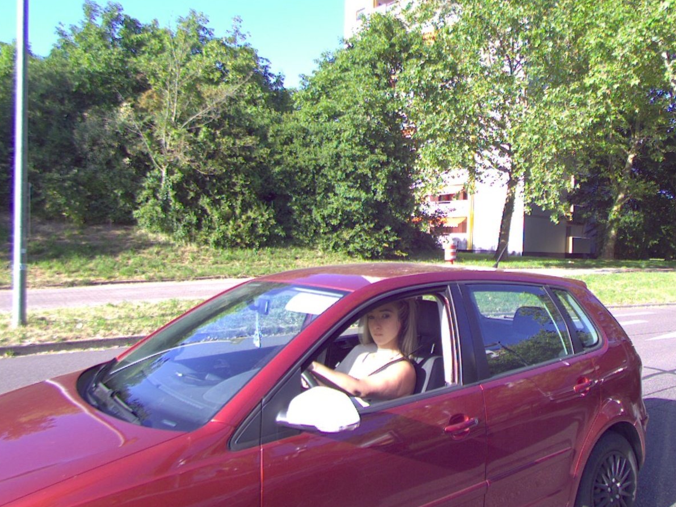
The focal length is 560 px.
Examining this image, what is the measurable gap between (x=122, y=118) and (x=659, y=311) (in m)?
18.6

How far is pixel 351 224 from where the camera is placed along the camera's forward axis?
892 inches

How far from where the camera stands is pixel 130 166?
67.9 ft

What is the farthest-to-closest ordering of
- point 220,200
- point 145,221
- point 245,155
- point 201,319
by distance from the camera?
point 245,155 → point 220,200 → point 145,221 → point 201,319

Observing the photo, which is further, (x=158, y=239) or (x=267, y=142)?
(x=267, y=142)

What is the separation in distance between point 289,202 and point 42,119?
9272 millimetres

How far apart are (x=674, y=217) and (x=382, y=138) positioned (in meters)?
26.9

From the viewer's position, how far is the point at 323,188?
22.7 metres

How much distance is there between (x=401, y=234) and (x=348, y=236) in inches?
131

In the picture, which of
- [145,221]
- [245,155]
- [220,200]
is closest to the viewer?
[145,221]

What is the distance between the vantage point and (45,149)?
20033 mm

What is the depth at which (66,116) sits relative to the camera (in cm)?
2249

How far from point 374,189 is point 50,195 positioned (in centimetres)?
1153

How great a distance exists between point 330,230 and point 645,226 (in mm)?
25450

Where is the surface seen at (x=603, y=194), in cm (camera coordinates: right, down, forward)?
(1911, -412, 3874)

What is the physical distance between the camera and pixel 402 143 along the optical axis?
2857 centimetres

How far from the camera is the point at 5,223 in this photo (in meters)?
18.7

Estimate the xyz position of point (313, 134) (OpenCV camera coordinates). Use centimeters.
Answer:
(-99, -475, 2366)

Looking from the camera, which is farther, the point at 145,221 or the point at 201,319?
the point at 145,221

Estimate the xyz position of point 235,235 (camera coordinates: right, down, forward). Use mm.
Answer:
(-3579, -612, 20542)

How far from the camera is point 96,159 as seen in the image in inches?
800

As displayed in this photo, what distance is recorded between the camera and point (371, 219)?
75.7 feet

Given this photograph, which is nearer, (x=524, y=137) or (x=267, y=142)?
(x=524, y=137)
